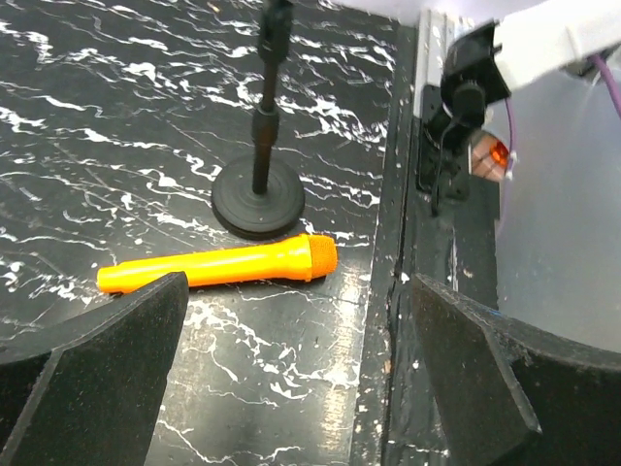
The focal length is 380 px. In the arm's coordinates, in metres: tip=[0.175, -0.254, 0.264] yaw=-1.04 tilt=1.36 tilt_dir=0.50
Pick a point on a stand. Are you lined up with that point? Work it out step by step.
Stand: at (257, 194)
Spot straight below the gripper: (263, 374)
Error right in the image ≈ -0.019 m
Error up in the image ≈ 0.190 m
Image right, in the arm's axes = (cos(yaw), sin(yaw)) = (cos(-1.04), sin(-1.04)) = (0.506, -0.862)
Image up, in the arm's axes = (-sin(yaw), cos(yaw)) = (0.862, 0.506)
Move = error right · image right + error up · image up = -0.019 · (0.506, -0.862) + 0.190 · (0.862, 0.506) = (0.154, 0.113) m
New position = tip + move = (0.175, -0.254) + (0.154, 0.113) = (0.329, -0.141) m
Distance to move = √(0.154² + 0.113²) = 0.191 m
Lined up (within 0.02 m)? 0.191 ≥ 0.02, so no
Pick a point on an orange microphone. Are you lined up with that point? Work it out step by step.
Orange microphone: at (305, 257)
Spot straight below the gripper: (263, 374)
Error right in the image ≈ 0.033 m
Error up in the image ≈ 0.105 m
Image right, in the arm's axes = (cos(yaw), sin(yaw)) = (cos(-1.04), sin(-1.04)) = (0.506, -0.862)
Image up, in the arm's axes = (-sin(yaw), cos(yaw)) = (0.862, 0.506)
Move = error right · image right + error up · image up = 0.033 · (0.506, -0.862) + 0.105 · (0.862, 0.506) = (0.107, 0.025) m
New position = tip + move = (0.175, -0.254) + (0.107, 0.025) = (0.282, -0.229) m
Distance to move = √(0.107² + 0.025²) = 0.110 m
Lined up (within 0.02 m)? 0.110 ≥ 0.02, so no
